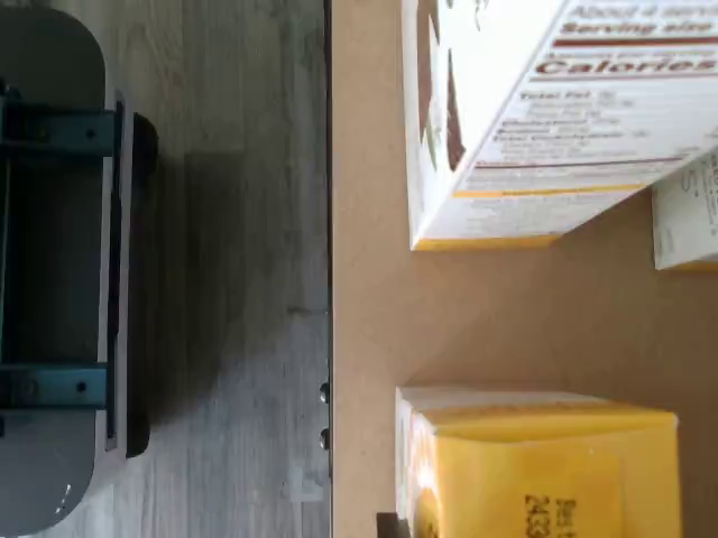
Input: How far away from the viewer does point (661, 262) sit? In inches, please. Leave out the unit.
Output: 10.2
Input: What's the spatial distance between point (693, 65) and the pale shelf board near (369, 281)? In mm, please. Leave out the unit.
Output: 174
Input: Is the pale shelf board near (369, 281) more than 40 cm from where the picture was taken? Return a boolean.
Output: false
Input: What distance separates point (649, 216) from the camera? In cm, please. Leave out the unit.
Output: 26.7
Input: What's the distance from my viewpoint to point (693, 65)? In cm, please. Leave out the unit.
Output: 9.5
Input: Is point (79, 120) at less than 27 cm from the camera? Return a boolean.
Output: false
